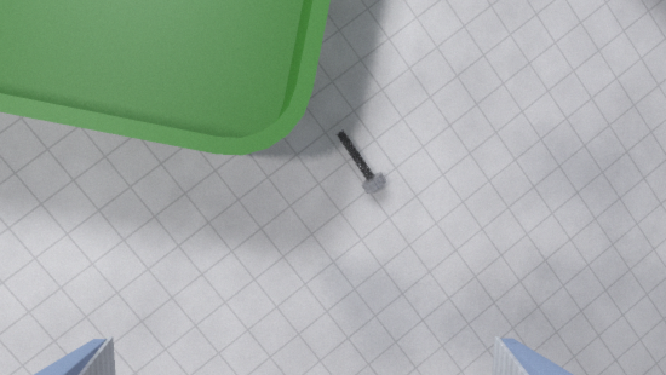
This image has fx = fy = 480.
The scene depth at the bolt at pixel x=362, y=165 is 0.284 m.
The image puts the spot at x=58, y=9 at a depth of 0.254 m.
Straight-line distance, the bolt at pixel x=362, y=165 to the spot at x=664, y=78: 0.213 m.
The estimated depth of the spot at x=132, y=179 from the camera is 0.270 m.
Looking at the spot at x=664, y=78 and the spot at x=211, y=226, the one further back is the spot at x=664, y=78.
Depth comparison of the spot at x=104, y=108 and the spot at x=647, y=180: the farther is the spot at x=647, y=180.
